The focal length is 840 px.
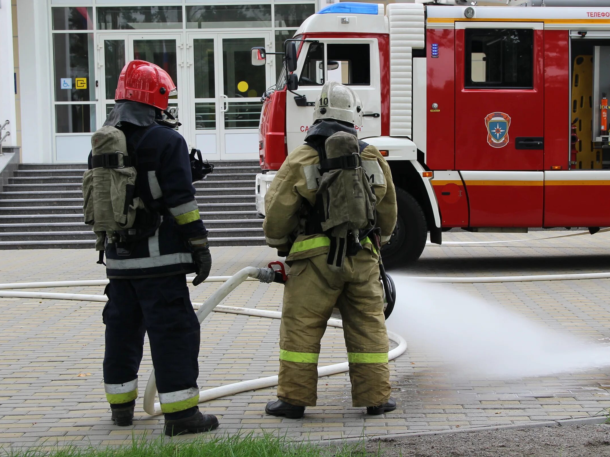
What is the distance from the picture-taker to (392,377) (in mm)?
5364

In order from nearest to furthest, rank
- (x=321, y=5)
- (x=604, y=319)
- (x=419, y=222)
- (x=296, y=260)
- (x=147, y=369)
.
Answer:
(x=296, y=260) < (x=147, y=369) < (x=604, y=319) < (x=419, y=222) < (x=321, y=5)

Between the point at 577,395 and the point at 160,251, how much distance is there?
248 cm

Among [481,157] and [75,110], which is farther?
[75,110]

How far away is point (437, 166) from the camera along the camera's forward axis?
10.1 metres

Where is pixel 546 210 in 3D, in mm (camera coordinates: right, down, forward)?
(2947, -220, 10111)

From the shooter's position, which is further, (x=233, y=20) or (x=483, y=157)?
(x=233, y=20)

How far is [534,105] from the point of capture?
10.1 meters

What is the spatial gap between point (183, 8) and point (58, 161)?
4.44 meters

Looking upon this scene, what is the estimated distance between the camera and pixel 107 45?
63.3 feet

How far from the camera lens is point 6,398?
5073 mm

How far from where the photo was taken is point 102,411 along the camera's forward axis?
477cm

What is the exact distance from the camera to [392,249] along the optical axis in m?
10.1

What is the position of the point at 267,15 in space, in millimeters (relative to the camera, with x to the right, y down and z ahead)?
(-860, -4839, 18981)

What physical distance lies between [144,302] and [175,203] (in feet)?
1.73

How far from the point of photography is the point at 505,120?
10046mm

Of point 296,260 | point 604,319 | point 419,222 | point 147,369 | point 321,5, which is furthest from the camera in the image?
point 321,5

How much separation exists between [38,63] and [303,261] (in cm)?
1608

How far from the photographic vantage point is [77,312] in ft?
26.1

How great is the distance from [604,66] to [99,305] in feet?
22.0

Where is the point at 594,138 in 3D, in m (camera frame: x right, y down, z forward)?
(3.64, -1.14, 10.35)

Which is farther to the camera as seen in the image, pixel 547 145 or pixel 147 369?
pixel 547 145

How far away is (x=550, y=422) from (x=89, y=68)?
1707 cm
